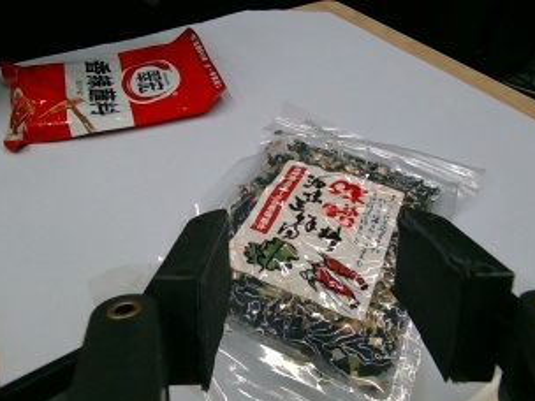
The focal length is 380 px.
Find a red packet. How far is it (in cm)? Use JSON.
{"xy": [155, 83], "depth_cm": 41.6}
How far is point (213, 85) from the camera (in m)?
0.408
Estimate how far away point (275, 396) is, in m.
0.199
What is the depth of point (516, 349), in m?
0.065
